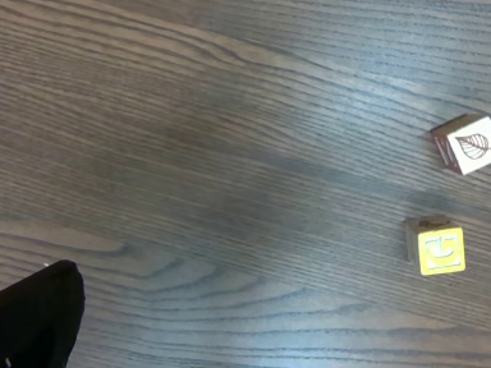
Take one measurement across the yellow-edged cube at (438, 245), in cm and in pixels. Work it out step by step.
True size ≈ 3.5 cm
Edges: (408, 248), (463, 243)
Size in the image = √((463 - 408)² + (248 - 243)²) = 55 px
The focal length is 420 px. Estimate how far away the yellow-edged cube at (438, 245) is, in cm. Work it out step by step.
Depth = focal length × true size / size in the image = 420 × 3.5 / 55 = 26.7 cm
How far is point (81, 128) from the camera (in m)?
0.292
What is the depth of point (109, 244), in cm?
29.9
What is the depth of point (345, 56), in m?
0.292
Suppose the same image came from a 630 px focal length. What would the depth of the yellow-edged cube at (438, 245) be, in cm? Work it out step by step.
Depth = focal length × true size / size in the image = 630 × 3.5 / 55 = 40.1 cm
